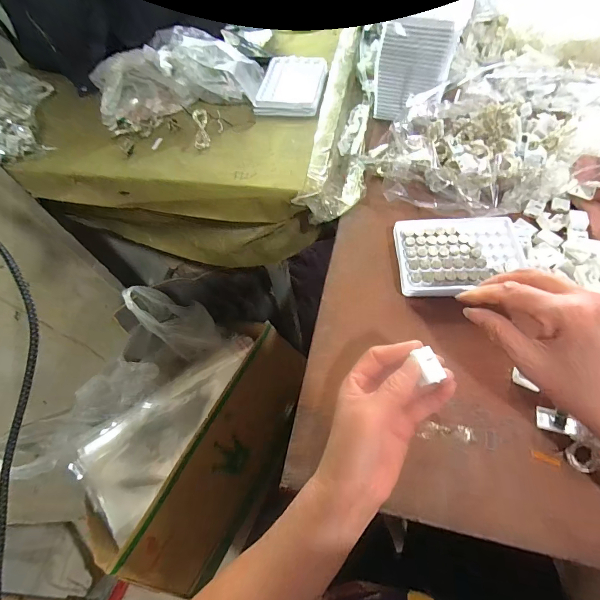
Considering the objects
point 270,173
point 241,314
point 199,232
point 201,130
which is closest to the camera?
point 270,173

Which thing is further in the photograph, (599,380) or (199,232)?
(199,232)

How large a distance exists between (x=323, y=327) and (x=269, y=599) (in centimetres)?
22.4

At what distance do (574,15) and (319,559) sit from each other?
34.51 inches

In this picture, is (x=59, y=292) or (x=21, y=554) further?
(x=21, y=554)

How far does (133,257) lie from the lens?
3.656 feet

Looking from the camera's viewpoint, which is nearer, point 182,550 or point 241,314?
point 182,550

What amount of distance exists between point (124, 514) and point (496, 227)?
0.703 metres

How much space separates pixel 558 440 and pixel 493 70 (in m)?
0.583

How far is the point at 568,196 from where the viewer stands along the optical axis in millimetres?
415

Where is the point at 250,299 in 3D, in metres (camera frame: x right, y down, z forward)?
(-0.122, -0.002, 0.844)

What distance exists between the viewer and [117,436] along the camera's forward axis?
626 mm

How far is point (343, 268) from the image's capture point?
16.05 inches

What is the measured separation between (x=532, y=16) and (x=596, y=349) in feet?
2.345

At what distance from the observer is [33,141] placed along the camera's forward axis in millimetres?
537

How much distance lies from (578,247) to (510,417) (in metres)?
0.208

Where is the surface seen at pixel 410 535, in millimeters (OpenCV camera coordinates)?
(158, 335, 487)

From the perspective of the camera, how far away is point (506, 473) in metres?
0.284

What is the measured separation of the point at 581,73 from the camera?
516mm

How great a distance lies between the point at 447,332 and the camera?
0.352 meters

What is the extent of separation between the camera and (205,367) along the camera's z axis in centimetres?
67.2

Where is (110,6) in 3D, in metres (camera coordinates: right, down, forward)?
(-0.288, -0.445, 0.518)

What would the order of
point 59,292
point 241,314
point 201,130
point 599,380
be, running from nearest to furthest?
point 599,380
point 201,130
point 59,292
point 241,314
